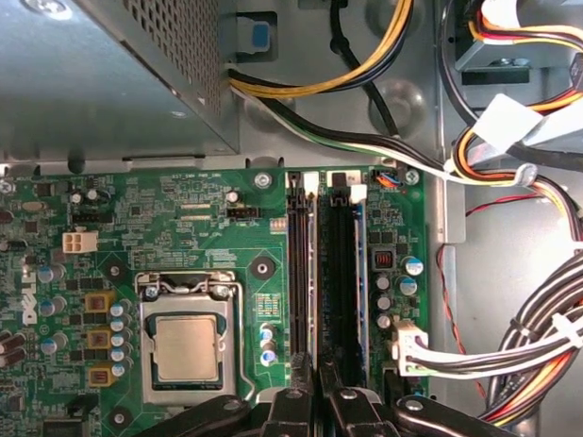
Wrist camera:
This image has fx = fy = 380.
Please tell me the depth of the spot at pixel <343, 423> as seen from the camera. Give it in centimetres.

about 9.2 centimetres

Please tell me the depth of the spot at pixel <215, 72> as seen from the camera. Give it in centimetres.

about 14.8 centimetres

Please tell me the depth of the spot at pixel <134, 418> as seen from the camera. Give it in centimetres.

about 18.7 centimetres

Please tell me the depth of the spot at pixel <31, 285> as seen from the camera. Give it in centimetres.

about 19.0 centimetres

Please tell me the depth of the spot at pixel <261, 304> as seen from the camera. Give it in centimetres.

about 18.5 centimetres

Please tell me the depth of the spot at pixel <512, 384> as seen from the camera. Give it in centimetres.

about 13.3 centimetres

